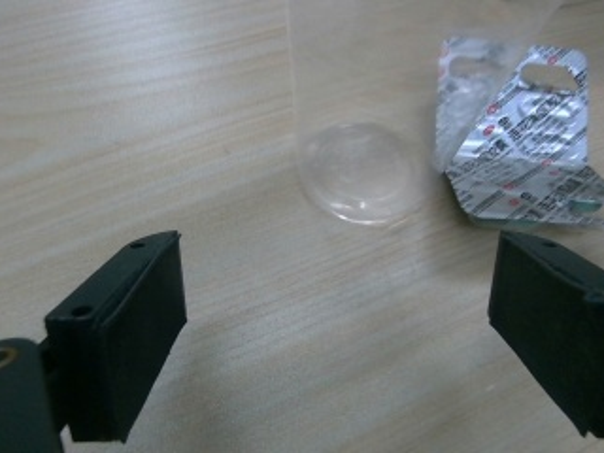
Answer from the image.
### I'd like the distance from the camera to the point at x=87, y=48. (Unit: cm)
~18.0 centimeters.

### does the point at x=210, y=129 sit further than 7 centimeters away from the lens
Yes.

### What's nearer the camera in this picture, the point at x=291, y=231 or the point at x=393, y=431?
The point at x=393, y=431.

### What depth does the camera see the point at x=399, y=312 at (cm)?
~12.4 centimeters.

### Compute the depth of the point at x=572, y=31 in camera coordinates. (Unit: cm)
~20.5 centimeters.

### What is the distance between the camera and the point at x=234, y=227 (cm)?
~13.7 centimeters.

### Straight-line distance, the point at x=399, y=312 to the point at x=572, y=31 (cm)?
~18.5 centimeters.

